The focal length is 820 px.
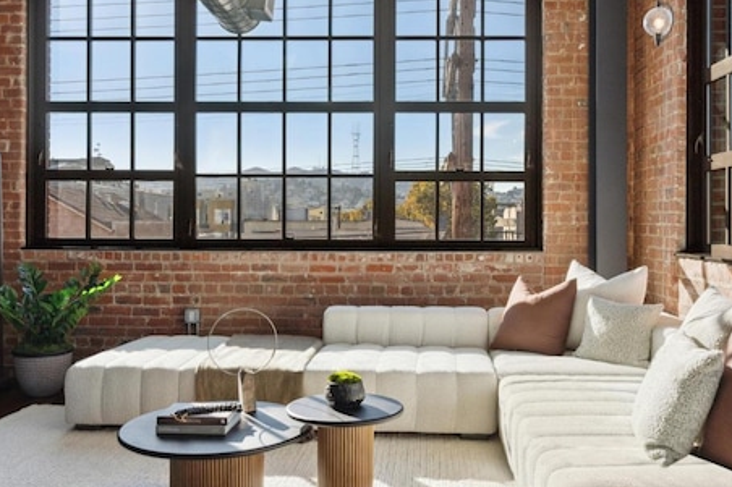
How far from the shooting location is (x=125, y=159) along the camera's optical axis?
6.84 meters

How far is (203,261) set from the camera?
6.69 metres

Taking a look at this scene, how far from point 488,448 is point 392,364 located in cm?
76

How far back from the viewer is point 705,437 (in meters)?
2.98

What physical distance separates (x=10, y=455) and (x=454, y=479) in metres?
2.46

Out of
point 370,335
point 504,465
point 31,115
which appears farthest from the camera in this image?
point 31,115

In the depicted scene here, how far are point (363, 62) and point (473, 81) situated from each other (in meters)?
0.91

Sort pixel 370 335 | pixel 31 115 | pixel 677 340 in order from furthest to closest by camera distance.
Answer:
pixel 31 115, pixel 370 335, pixel 677 340

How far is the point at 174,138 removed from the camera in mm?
6785

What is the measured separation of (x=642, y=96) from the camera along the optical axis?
614 cm

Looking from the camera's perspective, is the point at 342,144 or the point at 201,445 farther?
the point at 342,144

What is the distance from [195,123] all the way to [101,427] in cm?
262

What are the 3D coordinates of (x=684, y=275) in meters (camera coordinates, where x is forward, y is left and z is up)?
(5.29, -2.07, -0.21)

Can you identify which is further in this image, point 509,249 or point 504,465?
point 509,249

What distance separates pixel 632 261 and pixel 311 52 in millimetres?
3068

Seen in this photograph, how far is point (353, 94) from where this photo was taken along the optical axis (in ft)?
21.9

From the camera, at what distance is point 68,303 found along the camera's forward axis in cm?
630

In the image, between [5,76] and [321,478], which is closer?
[321,478]

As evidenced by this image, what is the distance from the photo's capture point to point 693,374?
3006 mm

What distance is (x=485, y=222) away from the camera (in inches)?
260

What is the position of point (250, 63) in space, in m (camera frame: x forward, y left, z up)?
(6.74, 0.95, 1.47)

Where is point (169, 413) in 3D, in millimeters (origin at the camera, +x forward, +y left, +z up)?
(3988, 933, -806)

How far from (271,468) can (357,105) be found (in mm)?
3232
